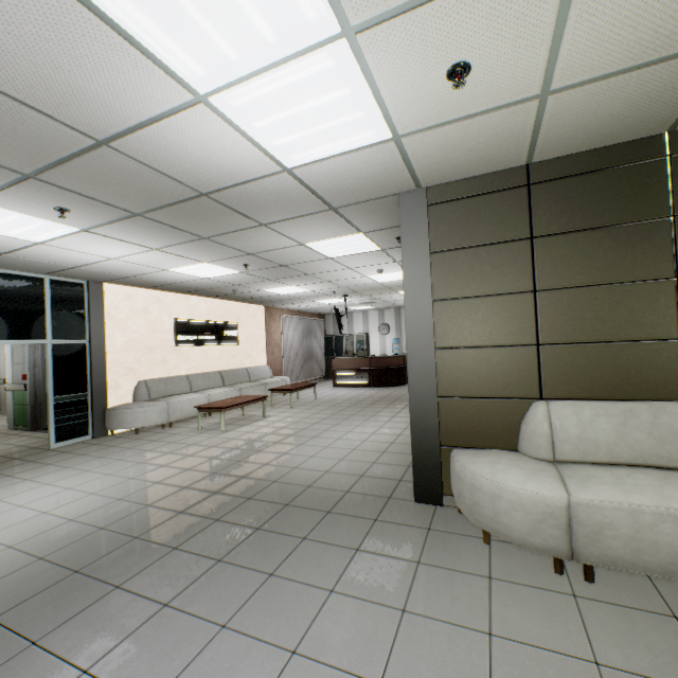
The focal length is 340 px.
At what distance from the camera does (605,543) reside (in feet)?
7.30

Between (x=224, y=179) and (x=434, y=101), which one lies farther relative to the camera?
(x=224, y=179)

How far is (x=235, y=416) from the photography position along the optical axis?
8.62 m

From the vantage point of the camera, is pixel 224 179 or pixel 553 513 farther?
pixel 224 179

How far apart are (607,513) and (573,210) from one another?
2454 mm

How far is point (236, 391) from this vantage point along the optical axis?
9719 mm

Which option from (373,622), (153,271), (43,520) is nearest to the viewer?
(373,622)

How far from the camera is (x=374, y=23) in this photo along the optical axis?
1711 mm

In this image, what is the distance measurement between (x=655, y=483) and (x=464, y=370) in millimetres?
1564

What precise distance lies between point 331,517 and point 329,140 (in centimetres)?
338

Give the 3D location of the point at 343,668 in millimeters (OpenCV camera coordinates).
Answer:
(25, 1726, 1773)

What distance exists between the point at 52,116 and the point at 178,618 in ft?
11.0

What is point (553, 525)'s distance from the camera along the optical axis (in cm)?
236

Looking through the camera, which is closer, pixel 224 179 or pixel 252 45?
pixel 252 45

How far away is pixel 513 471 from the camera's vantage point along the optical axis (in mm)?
2684

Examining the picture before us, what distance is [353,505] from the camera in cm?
356

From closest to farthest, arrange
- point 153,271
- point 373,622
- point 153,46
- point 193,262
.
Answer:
point 153,46 < point 373,622 < point 193,262 < point 153,271

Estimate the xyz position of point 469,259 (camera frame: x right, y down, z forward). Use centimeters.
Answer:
(130, -80, 338)

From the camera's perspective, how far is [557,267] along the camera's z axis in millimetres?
3080

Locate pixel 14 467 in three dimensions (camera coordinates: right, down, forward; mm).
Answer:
(-5148, 2041, 5375)

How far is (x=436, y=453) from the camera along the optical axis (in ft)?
11.4

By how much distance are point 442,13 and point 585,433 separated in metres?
3.05

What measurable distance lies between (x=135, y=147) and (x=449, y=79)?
2318mm
